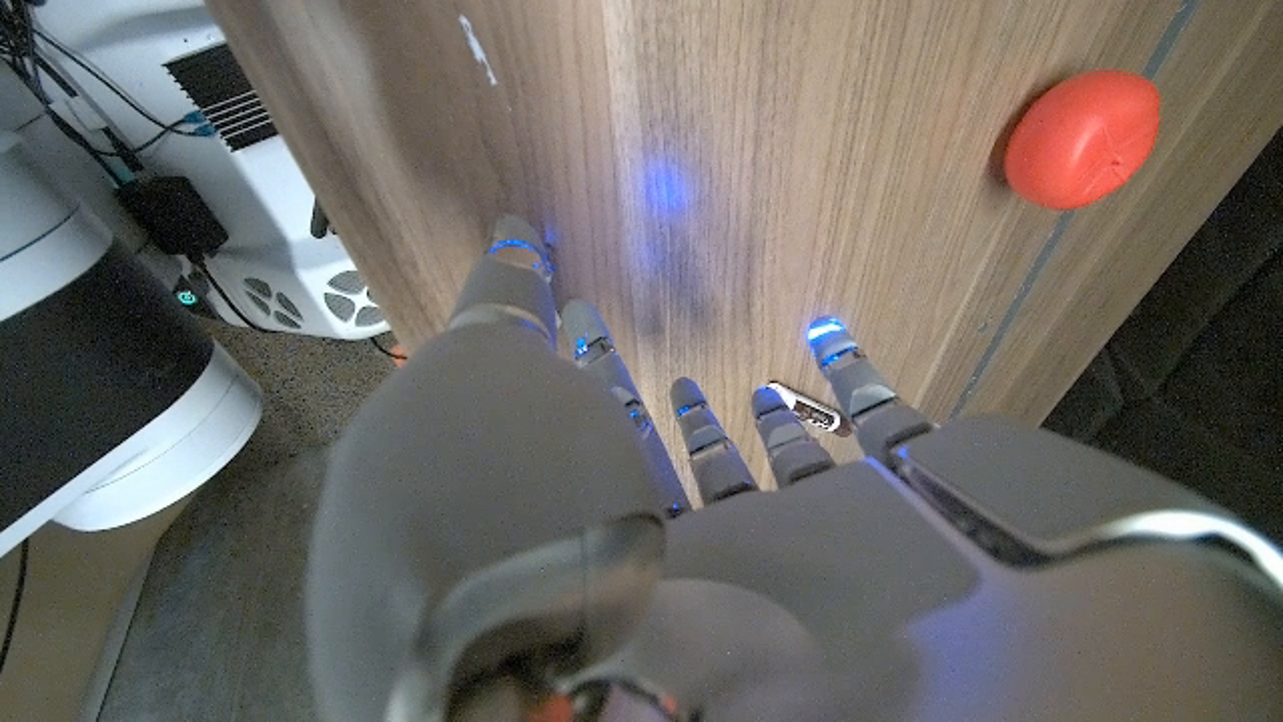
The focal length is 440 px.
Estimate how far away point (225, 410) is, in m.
0.38
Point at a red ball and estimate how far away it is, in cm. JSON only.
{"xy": [1085, 137], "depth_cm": 23.0}
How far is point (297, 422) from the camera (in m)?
1.20
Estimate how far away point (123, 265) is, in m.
0.32
